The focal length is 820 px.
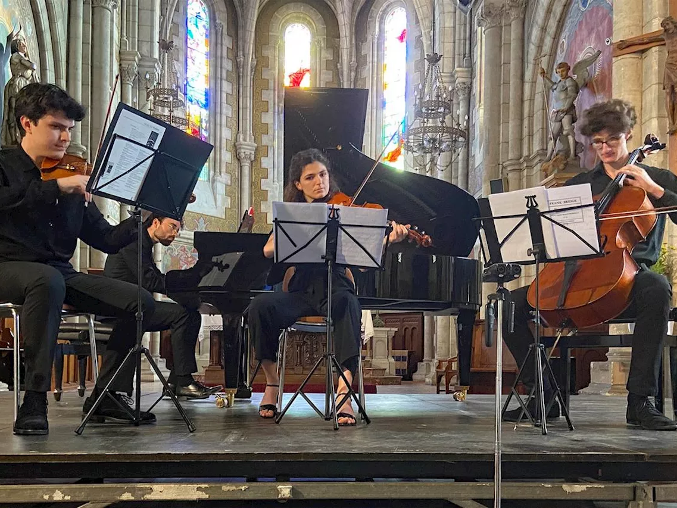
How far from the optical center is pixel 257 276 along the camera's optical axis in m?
5.33

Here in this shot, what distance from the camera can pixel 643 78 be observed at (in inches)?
328

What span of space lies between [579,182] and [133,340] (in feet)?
7.87

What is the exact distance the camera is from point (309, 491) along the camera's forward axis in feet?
9.51

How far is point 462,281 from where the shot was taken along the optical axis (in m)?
5.38

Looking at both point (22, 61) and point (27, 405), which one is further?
point (22, 61)

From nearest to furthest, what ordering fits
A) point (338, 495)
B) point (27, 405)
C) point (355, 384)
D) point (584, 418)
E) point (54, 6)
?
point (338, 495) < point (27, 405) < point (584, 418) < point (355, 384) < point (54, 6)

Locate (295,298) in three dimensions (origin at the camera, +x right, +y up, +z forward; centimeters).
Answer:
(-23, -23, 434)

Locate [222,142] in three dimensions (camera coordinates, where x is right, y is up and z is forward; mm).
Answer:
(-2929, 2824, 20758)

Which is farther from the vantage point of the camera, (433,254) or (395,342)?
(395,342)

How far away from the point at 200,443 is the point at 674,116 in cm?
633

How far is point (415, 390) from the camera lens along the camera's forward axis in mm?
11331

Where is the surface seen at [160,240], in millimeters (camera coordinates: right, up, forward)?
(-1094, 80, 5061)

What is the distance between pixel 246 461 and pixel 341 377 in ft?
3.86

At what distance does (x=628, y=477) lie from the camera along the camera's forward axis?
3.03m

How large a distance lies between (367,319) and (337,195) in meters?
6.41

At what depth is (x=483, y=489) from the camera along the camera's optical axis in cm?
294

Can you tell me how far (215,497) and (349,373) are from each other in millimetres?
1359

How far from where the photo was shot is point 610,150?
408 centimetres

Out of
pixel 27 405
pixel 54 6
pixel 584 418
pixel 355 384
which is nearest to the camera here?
pixel 27 405

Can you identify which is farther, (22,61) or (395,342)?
(395,342)

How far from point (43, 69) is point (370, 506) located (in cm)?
994

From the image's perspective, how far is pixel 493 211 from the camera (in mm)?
3761
